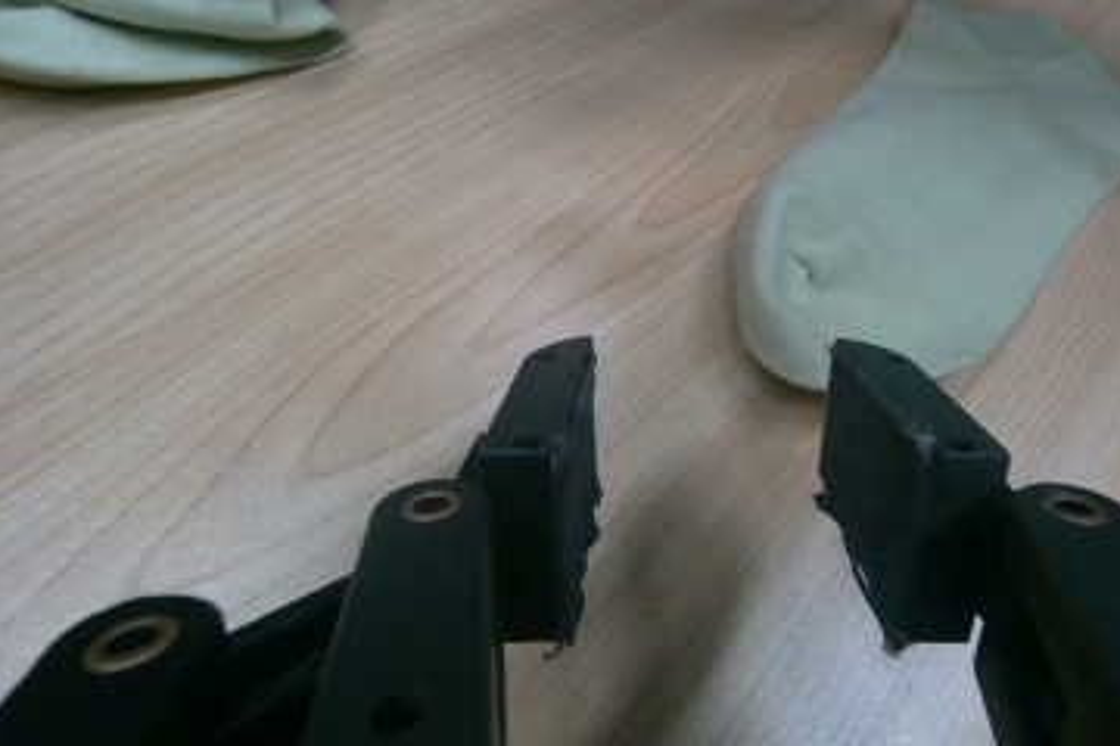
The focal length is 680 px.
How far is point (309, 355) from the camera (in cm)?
12.8
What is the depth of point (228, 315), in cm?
13.0
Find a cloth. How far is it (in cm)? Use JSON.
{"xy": [70, 41], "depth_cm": 15.4}
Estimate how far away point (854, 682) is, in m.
0.11
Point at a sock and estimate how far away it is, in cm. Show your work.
Location: (919, 209)
Edge pixels: (826, 123), (1030, 296)
Apparent size = √((1030 - 826)² + (296 - 123)²) = 267 px
True size ≈ 6.9 cm
Distance from the camera = focal length · true size / apparent size = 680 · 6.9 / 267 = 17.6 cm
